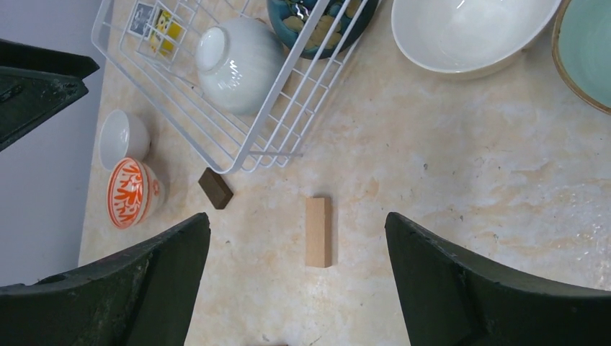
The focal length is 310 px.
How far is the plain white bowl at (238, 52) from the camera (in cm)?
36.0
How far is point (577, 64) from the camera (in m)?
0.206
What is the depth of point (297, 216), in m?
0.374
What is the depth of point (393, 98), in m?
0.322
